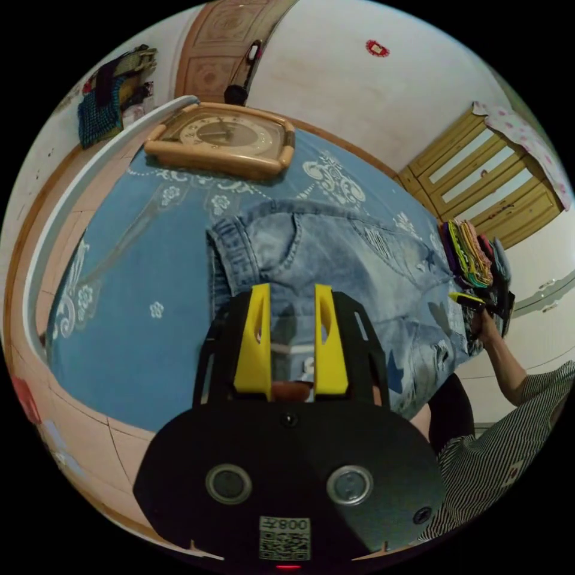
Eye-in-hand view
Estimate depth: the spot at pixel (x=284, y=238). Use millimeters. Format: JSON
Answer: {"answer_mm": 324}
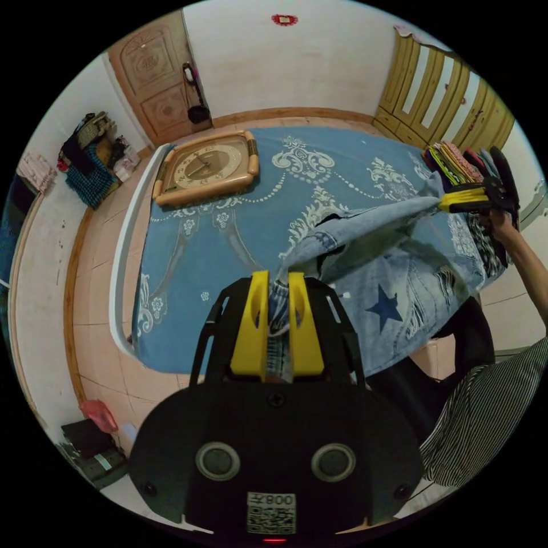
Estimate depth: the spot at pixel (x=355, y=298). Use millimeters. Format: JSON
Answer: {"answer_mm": 421}
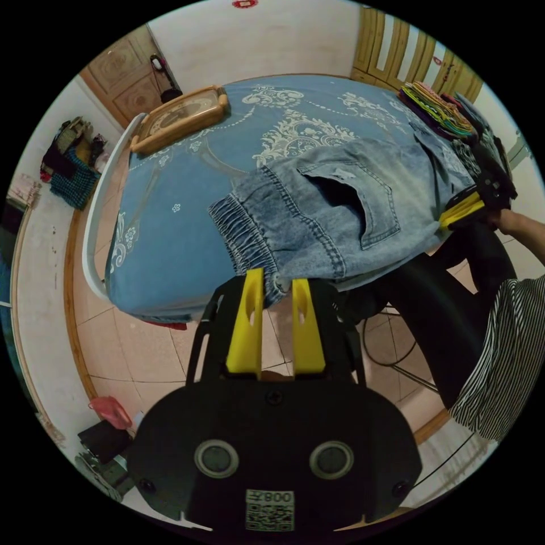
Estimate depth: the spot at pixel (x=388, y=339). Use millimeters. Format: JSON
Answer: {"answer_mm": 949}
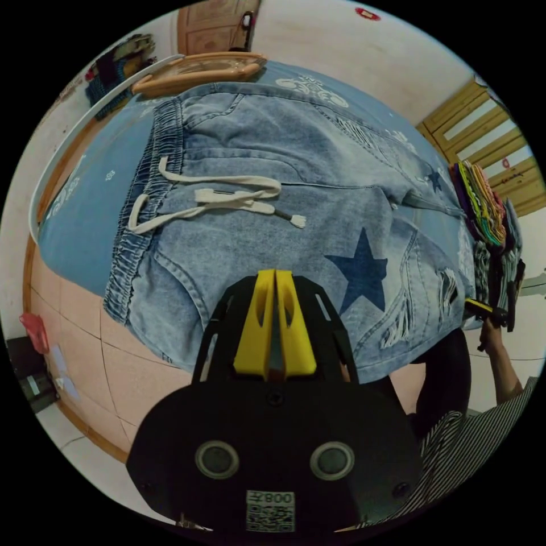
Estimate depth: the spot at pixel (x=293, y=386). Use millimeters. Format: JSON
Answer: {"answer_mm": 51}
